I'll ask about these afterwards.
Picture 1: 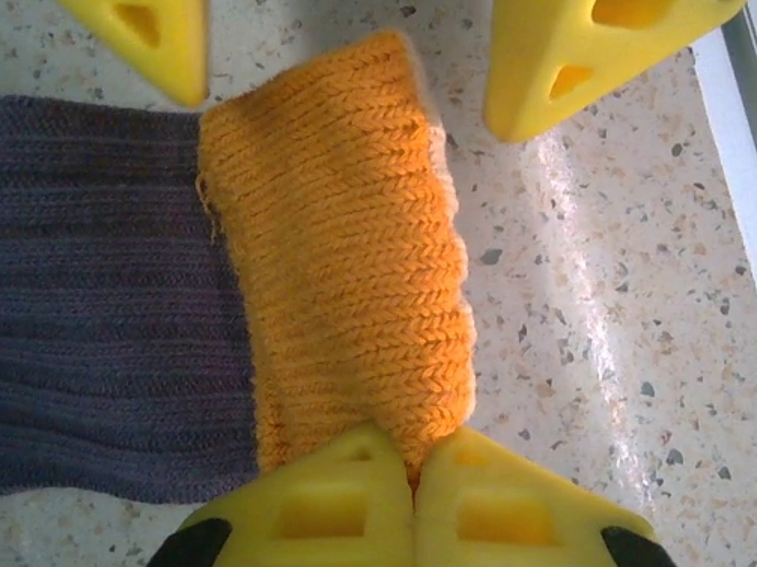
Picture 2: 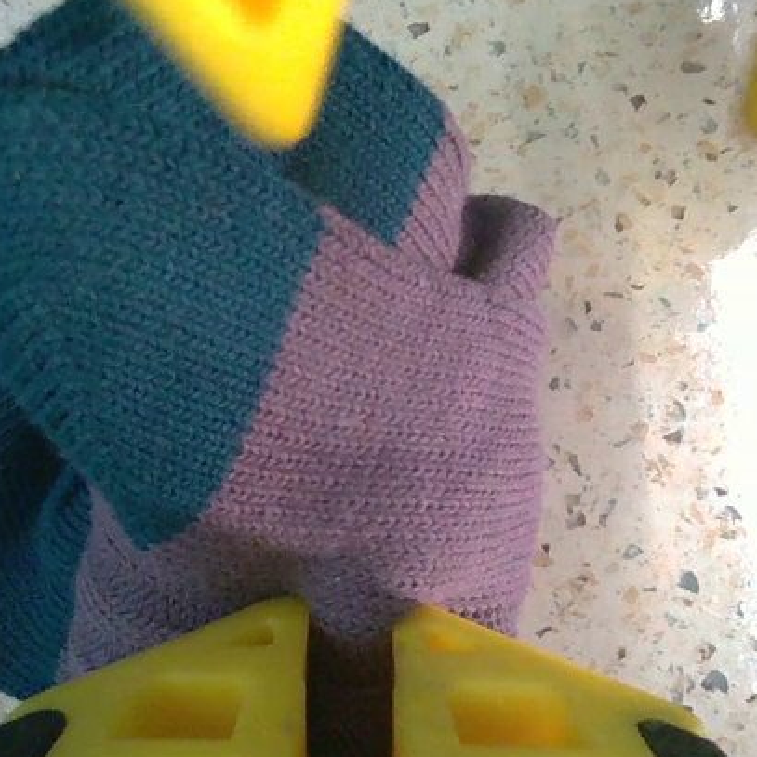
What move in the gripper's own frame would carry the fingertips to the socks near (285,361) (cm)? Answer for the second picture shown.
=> Left: 0.7 cm, up: 4.2 cm and back: 0.3 cm.
